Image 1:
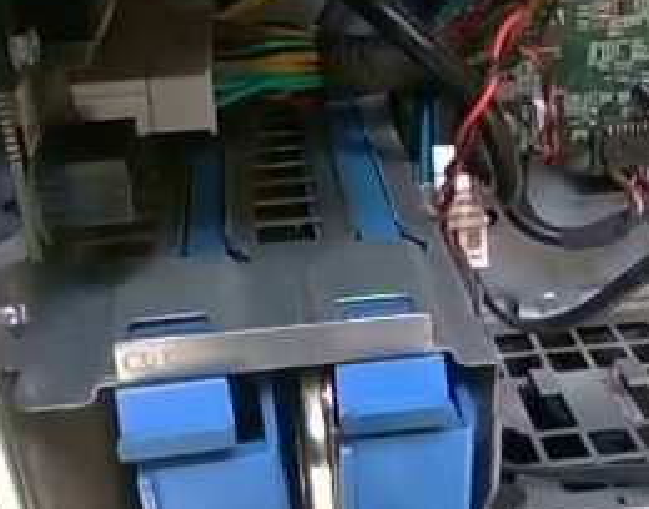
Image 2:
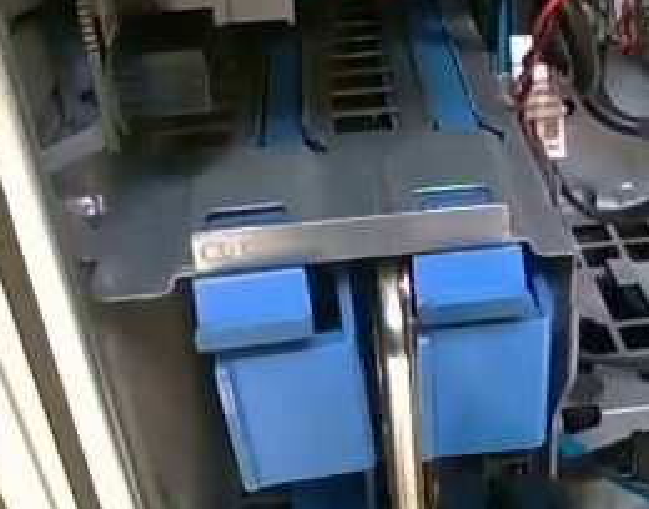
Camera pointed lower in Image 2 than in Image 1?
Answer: Yes
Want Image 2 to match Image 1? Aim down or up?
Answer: Up
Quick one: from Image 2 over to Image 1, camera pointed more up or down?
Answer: Up
